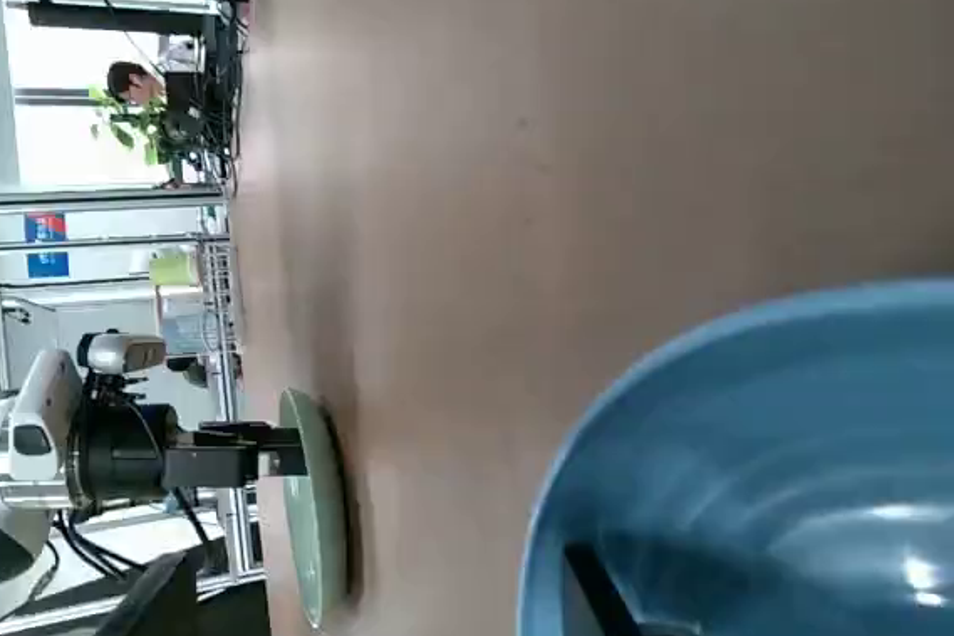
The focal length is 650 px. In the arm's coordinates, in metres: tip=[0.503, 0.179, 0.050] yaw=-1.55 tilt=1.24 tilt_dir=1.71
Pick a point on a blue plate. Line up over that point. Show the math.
Blue plate: pixel (758, 480)
Where the gripper would land: (587, 515)
Offset right in the picture ~ 0.054 m
Offset up in the picture ~ 0.034 m
Picture right, in the arm's axes = (cos(yaw), sin(yaw)) = (cos(-1.55), sin(-1.55)) = (0.021, -1.000)
Picture up, in the arm's axes = (-sin(yaw), cos(yaw)) = (1.000, 0.021)
Move = offset right * picture right + offset up * picture up = 0.054 * (0.021, -1.000) + 0.034 * (1.000, 0.021) = (0.035, -0.053) m
Target = tip + move = (0.503, 0.179) + (0.035, -0.053) = (0.538, 0.126) m
Length of the move = sqrt(0.035**2 + (-0.053)**2) = 0.064 m
Lined up before moving (within 0.02 m)? 0.064 >= 0.02, so no
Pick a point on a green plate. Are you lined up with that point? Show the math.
Green plate: pixel (326, 581)
Where the gripper would land: (587, 515)
Offset right in the picture ~ -0.290 m
Offset up in the picture ~ -0.201 m
Picture right, in the arm's axes = (cos(yaw), sin(yaw)) = (cos(-1.55), sin(-1.55)) = (0.021, -1.000)
Picture up, in the arm's axes = (-sin(yaw), cos(yaw)) = (1.000, 0.021)
Move = offset right * picture right + offset up * picture up = -0.290 * (0.021, -1.000) + (-0.201) * (1.000, 0.021) = (-0.207, 0.286) m
Target = tip + move = (0.503, 0.179) + (-0.207, 0.286) = (0.296, 0.465) m
Length of the move = sqrt((-0.207)**2 + 0.286**2) = 0.353 m
Lined up (within 0.02 m)? 0.353 >= 0.02, so no
